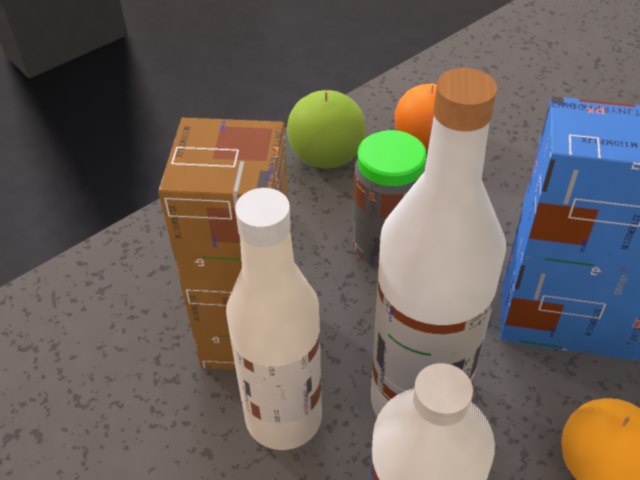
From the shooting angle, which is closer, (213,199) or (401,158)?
(213,199)

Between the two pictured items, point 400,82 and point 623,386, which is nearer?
point 623,386

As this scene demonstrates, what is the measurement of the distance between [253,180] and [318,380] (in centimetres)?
15.6

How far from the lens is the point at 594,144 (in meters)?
0.493

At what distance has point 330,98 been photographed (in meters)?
0.748

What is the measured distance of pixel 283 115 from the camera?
2.220 metres

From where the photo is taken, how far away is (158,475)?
22.38 inches

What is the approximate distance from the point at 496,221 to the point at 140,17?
2.357 metres

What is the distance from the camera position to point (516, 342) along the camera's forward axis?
2.099 feet

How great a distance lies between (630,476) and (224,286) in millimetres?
303

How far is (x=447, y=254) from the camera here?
0.436m

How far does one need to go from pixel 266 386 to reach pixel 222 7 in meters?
2.296

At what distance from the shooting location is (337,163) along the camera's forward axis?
2.489 feet

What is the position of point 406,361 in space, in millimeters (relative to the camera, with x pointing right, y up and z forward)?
(57, -81, 511)

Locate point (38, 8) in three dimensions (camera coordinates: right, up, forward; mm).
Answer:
(-821, 675, 2245)

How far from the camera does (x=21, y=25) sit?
223.9 cm

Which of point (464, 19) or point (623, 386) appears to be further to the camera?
point (464, 19)
